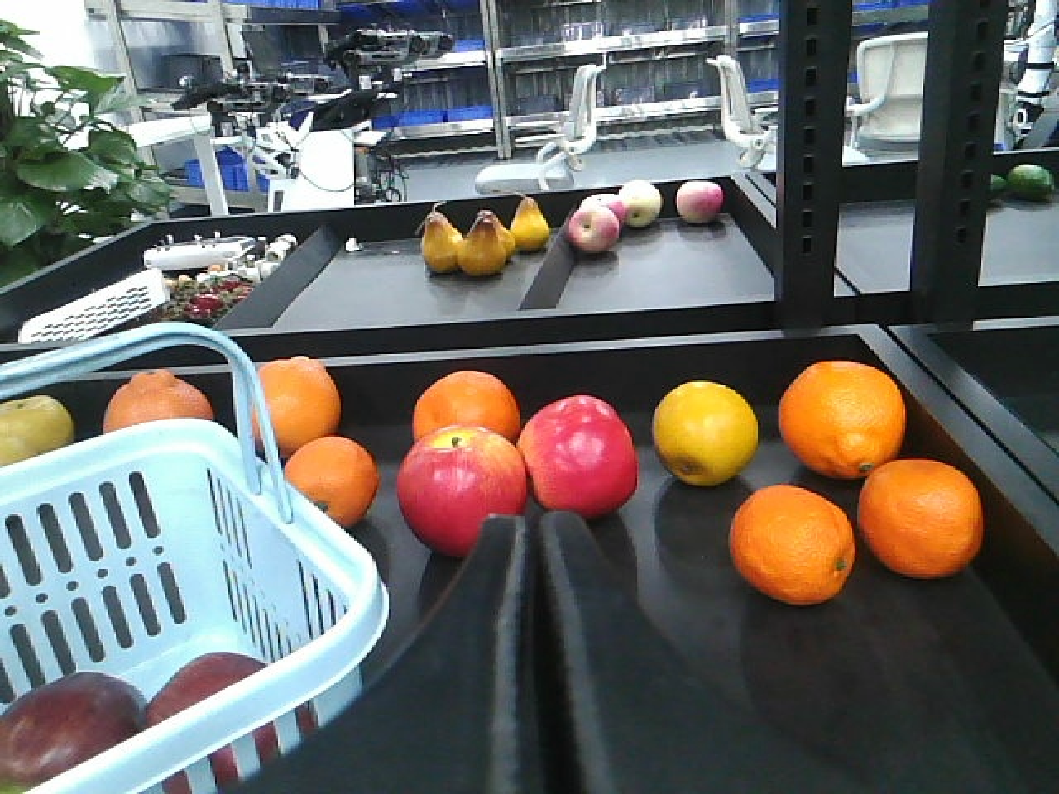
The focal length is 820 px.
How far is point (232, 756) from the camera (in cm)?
32.2
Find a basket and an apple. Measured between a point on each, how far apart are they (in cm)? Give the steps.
Basket: pixel (159, 546), depth ≈ 52.3 cm
Apple: pixel (460, 475), depth ≈ 58.0 cm
Gap in the image plane ≈ 18.9 cm
Depth gap = 58.0 - 52.3 = 5.7 cm
Total distance = √(gap in the image plane² + depth gap²) = √(18.9² + 5.7²) = 19.7 cm
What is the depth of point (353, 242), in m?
1.57
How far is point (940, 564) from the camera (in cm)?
51.7
